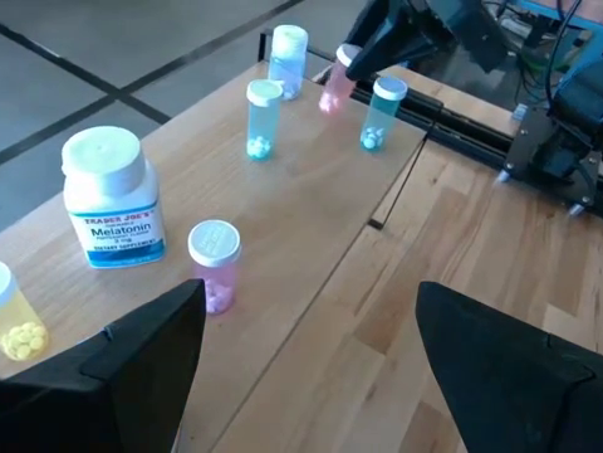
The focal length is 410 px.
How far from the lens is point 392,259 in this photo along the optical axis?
48.7 centimetres

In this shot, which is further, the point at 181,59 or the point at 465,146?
the point at 181,59

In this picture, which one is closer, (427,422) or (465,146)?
(427,422)

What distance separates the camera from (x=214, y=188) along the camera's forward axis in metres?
0.313

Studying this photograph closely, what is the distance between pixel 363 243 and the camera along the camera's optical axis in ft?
1.628

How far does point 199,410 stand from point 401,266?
32.6cm

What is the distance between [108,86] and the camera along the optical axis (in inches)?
77.69

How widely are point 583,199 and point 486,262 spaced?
7.81 inches

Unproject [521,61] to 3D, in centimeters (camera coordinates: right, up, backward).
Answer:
(120.6, 90.6, -227.6)

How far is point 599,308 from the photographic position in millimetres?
487

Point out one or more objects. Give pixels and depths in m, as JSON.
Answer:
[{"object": "larger white bottle", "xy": [111, 203], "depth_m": 0.214}, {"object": "pink bottle", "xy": [212, 263], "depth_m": 0.203}, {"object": "greenish bottle", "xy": [381, 112], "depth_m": 0.346}]

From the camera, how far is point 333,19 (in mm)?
2780

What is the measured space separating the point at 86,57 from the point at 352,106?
7.335ft

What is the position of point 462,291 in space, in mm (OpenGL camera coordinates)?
(184, -74, -472)

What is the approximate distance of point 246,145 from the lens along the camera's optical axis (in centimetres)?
34.5

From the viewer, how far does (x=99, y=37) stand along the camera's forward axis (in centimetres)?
227.6

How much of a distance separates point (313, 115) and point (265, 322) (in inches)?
8.70
